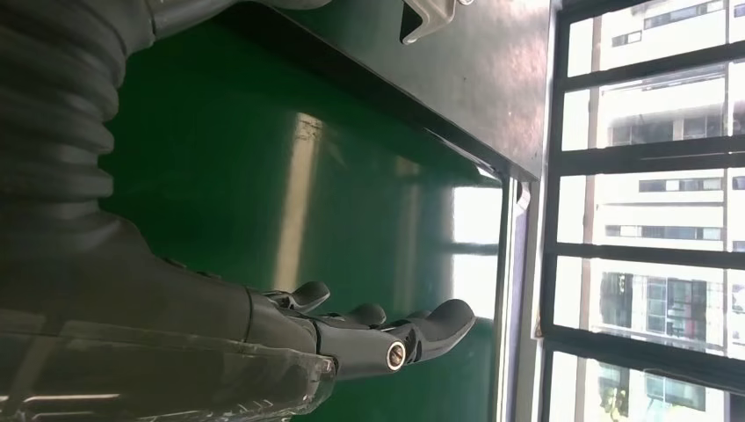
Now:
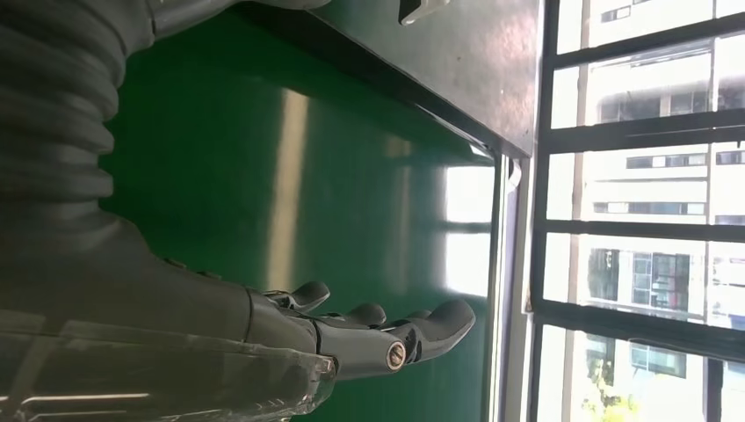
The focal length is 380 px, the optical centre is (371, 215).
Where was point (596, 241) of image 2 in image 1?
[609, 265]
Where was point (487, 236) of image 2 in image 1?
[494, 257]
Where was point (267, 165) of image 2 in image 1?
[268, 183]
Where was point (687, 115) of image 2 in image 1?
[701, 139]
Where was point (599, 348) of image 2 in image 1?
[612, 376]
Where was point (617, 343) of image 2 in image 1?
[631, 372]
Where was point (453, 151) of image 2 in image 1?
[460, 173]
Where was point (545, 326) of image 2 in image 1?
[555, 352]
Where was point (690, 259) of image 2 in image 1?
[706, 286]
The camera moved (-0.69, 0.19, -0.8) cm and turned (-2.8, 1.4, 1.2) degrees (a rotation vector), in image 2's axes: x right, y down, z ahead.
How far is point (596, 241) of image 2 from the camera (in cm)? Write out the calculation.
Same point in image 1: (609, 265)
Lens distortion: small
With the camera's turn undone = (609, 265) rotated by (2.8, -1.4, -1.2) degrees = (596, 241)
Parallax in x = 596 − 596 = 0 px, too small to triangulate
Estimated depth ≈ 256.5 cm
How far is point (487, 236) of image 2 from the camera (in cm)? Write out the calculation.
Same point in image 1: (494, 257)
Lens distortion: small
With the camera's turn undone = (494, 257) rotated by (2.8, -1.4, -1.2) degrees = (484, 236)
Parallax in x = 484 − 487 = -3 px, too small to triangulate
Estimated depth ≈ 70.5 cm
